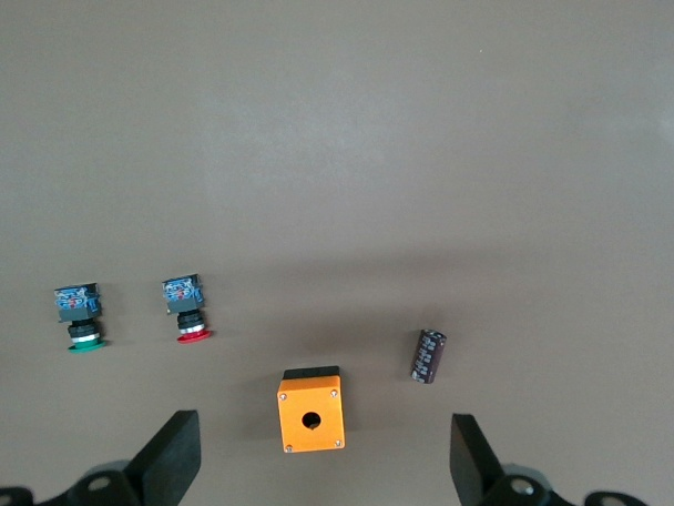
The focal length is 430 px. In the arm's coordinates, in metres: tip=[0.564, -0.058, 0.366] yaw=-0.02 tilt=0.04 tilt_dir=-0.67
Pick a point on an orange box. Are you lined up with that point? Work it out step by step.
Orange box: pixel (308, 398)
Where the gripper would land: (335, 274)
Error right in the picture ≈ -0.034 m
Error up in the picture ≈ -0.138 m
Picture right, in the arm's axes = (cos(yaw), sin(yaw)) = (cos(-0.02), sin(-0.02)) = (1.000, -0.020)
Picture up, in the arm's axes = (-sin(yaw), cos(yaw)) = (0.020, 1.000)
Move = error right × picture right + error up × picture up = -0.034 × (1.000, -0.020) + (-0.138) × (0.020, 1.000) = (-0.037, -0.137) m
Goal = tip + move = (0.564, -0.058) + (-0.037, -0.137) = (0.527, -0.195) m
Distance to move = √((-0.037)² + (-0.137)²) = 0.142 m
Lined up (within 0.02 m)? 0.142 ≥ 0.02, so no
